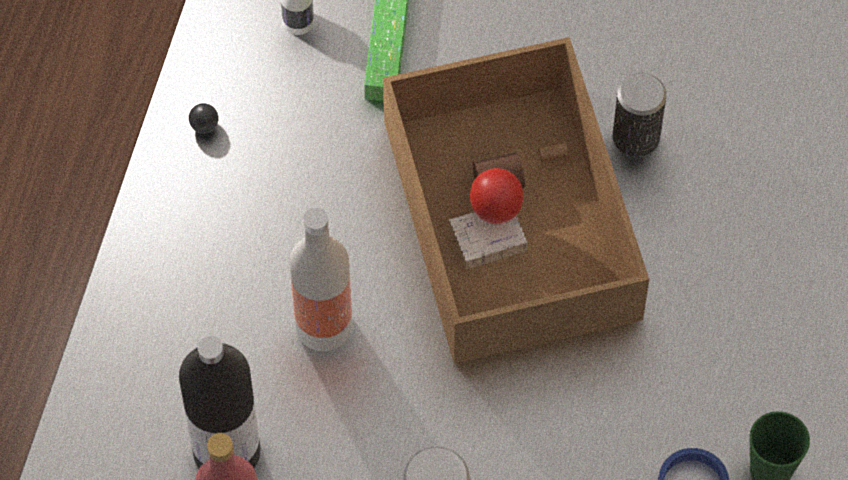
Operator: How far off is pixel (597, 452) from whoever took this picture?
Options: 196 centimetres | 108 centimetres | 358 centimetres
Robot: 358 centimetres
Operator: Estimate depth: the cup @ (777, 446).
Options: 356 centimetres | 778 centimetres
Robot: 356 centimetres
Operator: Estimate the distance from the camera to the cylinder @ (553, 152).
Options: 376 centimetres | 243 centimetres
Robot: 376 centimetres
Operator: Find the distance between the bottle @ (219, 399) and the camera.
Options: 121 centimetres | 201 centimetres | 335 centimetres
Robot: 335 centimetres
Operator: Could you estimate how far pixel (197, 255) is from the camera?
Options: 371 centimetres | 212 centimetres | 650 centimetres | 121 centimetres
Robot: 371 centimetres
